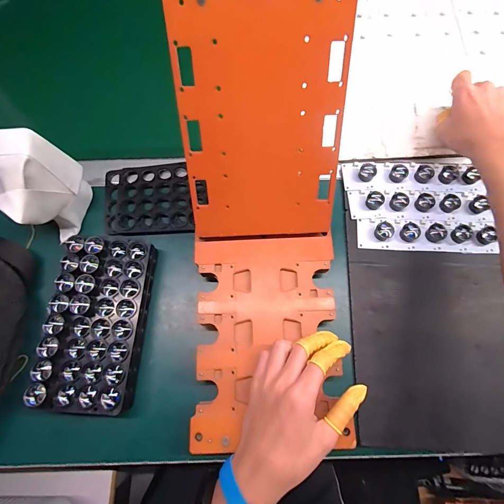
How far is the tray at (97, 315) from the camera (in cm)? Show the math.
Edge pixels: (103, 238), (75, 414)
Actual size ≈ 20.8 cm
Size in the image = sqrt((103 - 75)^2 + (414 - 238)^2) = 178 px
Focal length ≈ 310 px
Distance from the camera = focal length * actual size / size in the image = 310 * 20.8 / 178 = 36.2 cm
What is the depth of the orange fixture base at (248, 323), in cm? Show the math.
Edge pixels: (237, 239), (232, 452)
Actual size ≈ 24.1 cm
Size in the image = sqrt((237 - 232)^2 + (452 - 239)^2) = 213 px
Distance from the camera = focal length * actual size / size in the image = 310 * 24.1 / 213 = 35.1 cm
